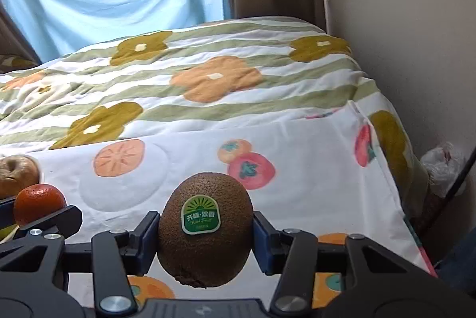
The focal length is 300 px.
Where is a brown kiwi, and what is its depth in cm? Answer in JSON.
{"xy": [205, 232], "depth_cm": 11.8}
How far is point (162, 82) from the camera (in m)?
0.962
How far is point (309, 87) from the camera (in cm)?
79.0
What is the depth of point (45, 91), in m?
1.092
